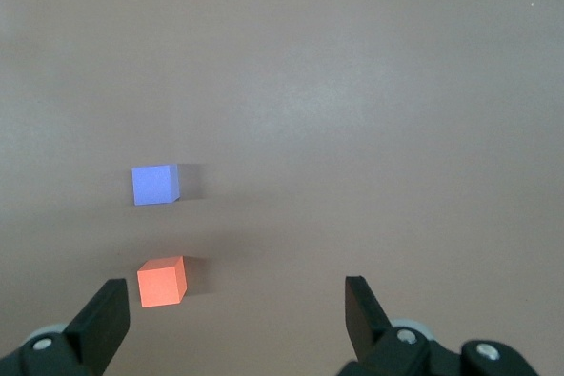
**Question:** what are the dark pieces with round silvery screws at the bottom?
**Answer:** gripper fingers

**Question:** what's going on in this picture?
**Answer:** two small colored blocks sit on a plain grayish-brown surface, with the black fingers of a gripper at the bottom edge.

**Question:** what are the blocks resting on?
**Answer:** a plain grayish-brown surface

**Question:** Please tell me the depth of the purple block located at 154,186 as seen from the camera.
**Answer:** 22.9in.

